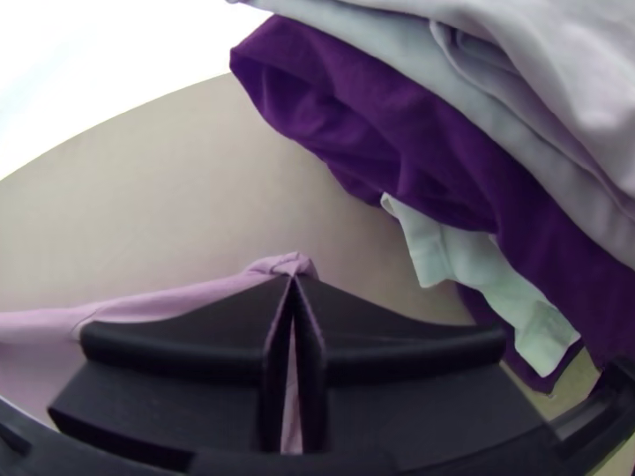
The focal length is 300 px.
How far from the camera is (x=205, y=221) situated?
0.232 metres

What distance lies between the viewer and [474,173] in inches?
3.48

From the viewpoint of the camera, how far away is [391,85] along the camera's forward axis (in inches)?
3.56

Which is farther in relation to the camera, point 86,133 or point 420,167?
point 86,133

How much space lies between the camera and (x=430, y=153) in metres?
0.097

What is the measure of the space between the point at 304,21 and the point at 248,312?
0.104 meters

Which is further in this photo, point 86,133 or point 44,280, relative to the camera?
point 86,133

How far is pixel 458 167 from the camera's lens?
3.70 inches

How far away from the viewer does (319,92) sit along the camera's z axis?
0.391 feet

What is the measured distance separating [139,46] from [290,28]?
1.049ft

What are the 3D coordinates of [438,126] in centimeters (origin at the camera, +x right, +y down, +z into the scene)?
(4.0, -3.5, 8.8)

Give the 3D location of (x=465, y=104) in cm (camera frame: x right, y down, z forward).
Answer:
(4.5, -3.8, 7.7)

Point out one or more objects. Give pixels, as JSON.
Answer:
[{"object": "shirt", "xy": [163, 304]}]

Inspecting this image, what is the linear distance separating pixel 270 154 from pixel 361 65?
0.157 m

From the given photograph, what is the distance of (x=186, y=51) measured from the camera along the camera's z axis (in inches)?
11.58

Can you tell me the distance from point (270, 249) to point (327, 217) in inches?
1.88

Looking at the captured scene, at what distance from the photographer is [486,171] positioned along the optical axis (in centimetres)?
8.5
